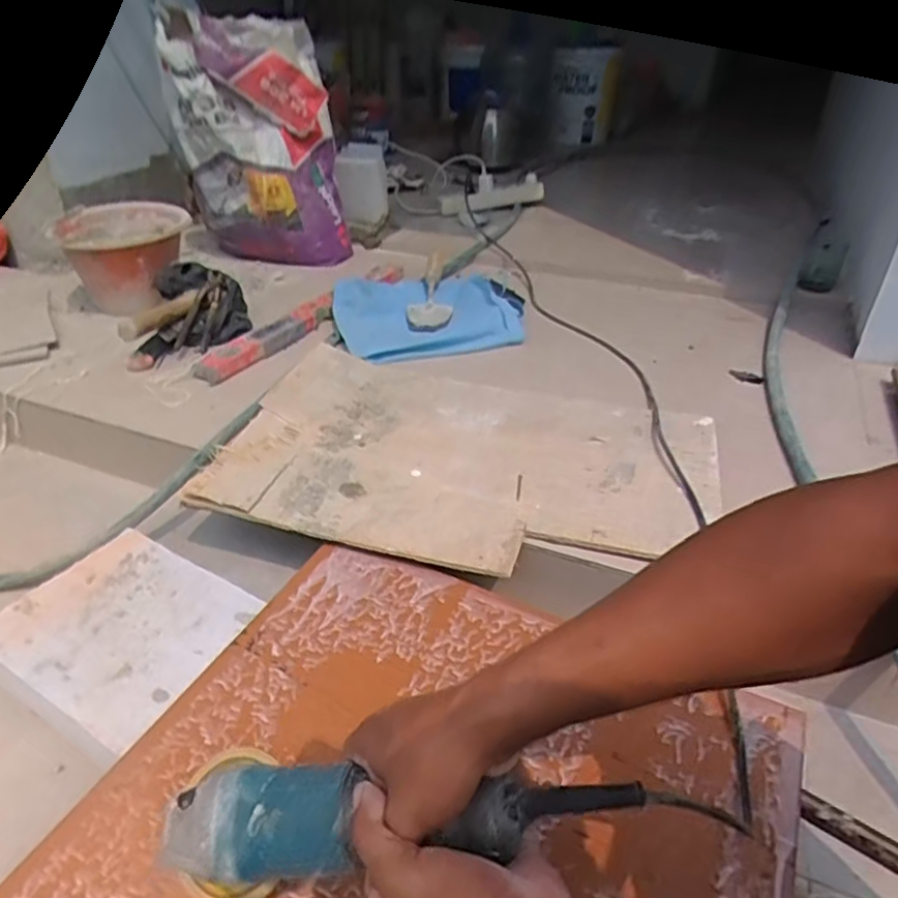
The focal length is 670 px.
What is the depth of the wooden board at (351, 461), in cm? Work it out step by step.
Edge pixels: (187, 483), (513, 570)
True size ≈ 45.0 cm
Size in pixels = √((513 − 187)² + (570 − 483)²) = 337 px
Depth = focal length × true size / size in pixels = 670 × 45.0 / 337 = 89.5 cm
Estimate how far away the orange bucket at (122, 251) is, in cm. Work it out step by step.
Edge pixels: (53, 226), (189, 226)
True size ≈ 26.5 cm
Size in pixels = 189 − 53 = 136 px
Depth = focal length × true size / size in pixels = 670 × 26.5 / 136 = 130.6 cm
